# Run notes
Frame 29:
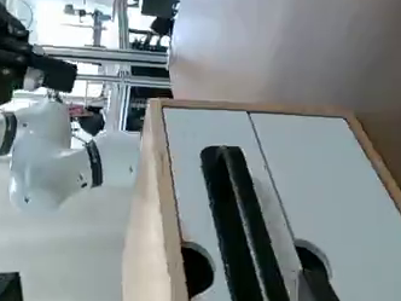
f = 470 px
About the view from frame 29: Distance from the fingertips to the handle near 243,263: 150 millimetres.
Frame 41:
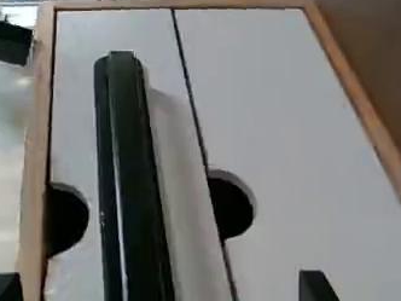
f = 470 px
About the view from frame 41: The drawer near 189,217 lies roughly 74 millimetres from the fingertips.
